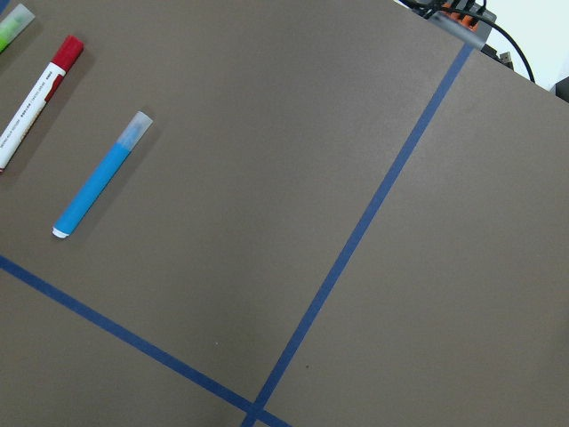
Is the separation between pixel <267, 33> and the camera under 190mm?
No

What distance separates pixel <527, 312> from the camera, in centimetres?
38.3cm

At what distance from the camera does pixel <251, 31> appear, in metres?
0.393m

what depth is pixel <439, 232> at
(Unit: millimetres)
386mm

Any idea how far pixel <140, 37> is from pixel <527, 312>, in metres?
0.447m

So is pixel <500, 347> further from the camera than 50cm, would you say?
No

